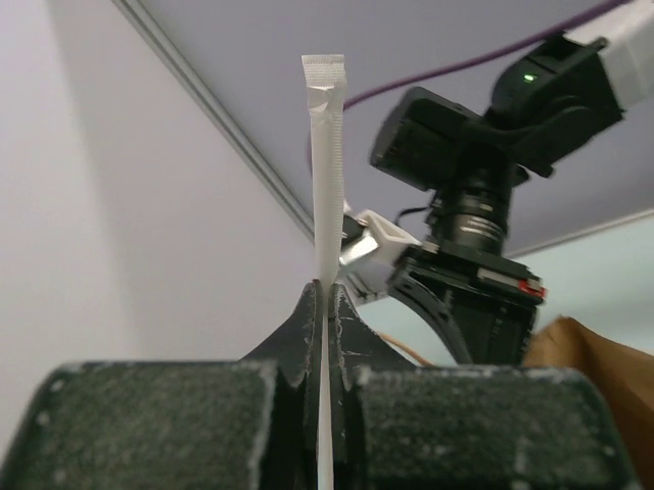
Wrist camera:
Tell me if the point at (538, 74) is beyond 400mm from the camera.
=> no
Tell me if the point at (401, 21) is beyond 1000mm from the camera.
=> no
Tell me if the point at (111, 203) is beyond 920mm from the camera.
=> no
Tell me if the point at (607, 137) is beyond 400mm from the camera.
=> yes
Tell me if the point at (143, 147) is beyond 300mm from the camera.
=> yes
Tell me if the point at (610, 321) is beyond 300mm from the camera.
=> yes
